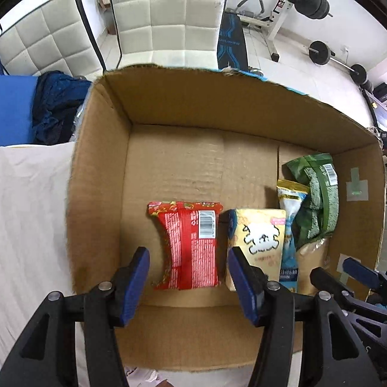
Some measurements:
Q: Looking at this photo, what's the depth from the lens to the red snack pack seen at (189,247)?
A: 7.2in
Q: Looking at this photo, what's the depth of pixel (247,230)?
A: 7.1in
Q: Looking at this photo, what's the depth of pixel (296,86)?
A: 43.5in
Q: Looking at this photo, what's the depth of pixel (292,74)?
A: 44.1in
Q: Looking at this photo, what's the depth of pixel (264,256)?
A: 7.0in
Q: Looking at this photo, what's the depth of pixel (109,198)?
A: 6.6in
